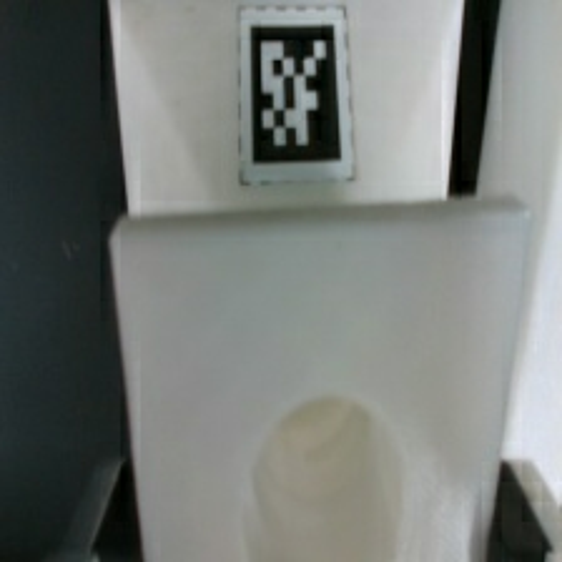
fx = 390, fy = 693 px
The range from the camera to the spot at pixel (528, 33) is 98 mm.
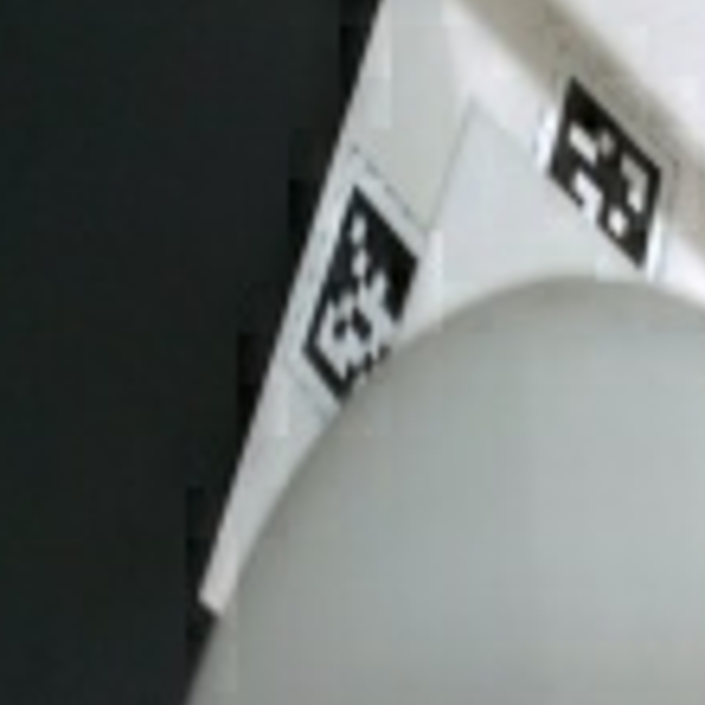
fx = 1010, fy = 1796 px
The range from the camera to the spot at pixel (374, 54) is 180 mm.
